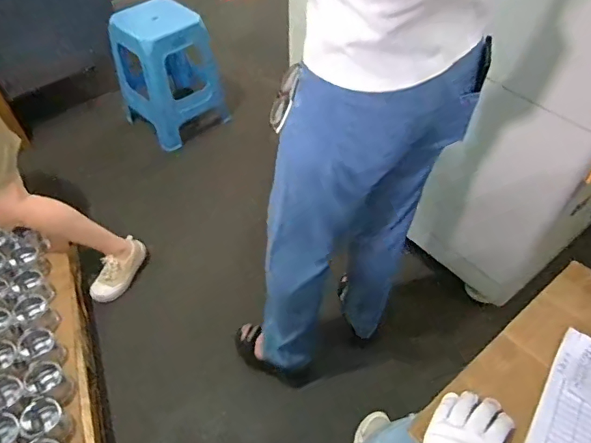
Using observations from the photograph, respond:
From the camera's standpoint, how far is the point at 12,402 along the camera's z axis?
1.100m

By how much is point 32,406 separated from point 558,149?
4.375ft

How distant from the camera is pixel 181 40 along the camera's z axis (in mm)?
1757

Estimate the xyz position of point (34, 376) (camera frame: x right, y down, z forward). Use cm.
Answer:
(-65.4, 39.3, 115.3)

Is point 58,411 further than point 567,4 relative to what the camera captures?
Yes

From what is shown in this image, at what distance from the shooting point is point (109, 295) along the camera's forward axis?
1484 mm

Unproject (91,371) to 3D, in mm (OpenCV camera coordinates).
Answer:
(-565, 417, 1267)

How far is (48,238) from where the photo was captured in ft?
4.839

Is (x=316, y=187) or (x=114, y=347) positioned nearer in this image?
(x=316, y=187)

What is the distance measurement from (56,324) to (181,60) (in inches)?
43.83

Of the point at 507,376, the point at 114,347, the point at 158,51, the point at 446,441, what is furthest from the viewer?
the point at 158,51

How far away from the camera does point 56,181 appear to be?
5.728ft

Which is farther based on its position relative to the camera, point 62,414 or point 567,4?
point 62,414

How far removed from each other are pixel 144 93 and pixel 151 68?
17.3 cm

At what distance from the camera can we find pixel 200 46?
72.14 inches

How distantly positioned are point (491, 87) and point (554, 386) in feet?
2.108

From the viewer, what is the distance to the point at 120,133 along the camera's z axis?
2.066 meters

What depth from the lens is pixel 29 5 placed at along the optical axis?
6.412ft

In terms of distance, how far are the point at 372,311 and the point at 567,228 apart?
53.7cm

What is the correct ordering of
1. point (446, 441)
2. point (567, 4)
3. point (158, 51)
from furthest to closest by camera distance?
point (158, 51) → point (567, 4) → point (446, 441)

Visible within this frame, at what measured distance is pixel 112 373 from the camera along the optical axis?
4.465ft

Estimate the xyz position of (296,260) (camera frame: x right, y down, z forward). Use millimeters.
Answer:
(3, 89, 1017)

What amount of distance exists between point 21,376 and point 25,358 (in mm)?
51
